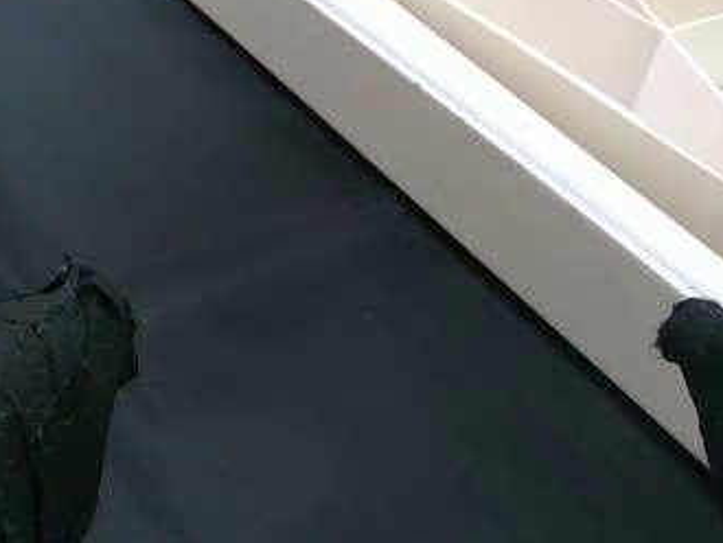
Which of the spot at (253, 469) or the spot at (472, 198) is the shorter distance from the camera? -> the spot at (253, 469)
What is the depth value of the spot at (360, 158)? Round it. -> 11 inches
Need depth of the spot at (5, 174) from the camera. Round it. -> 10 inches
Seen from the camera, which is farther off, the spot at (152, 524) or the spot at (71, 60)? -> the spot at (71, 60)
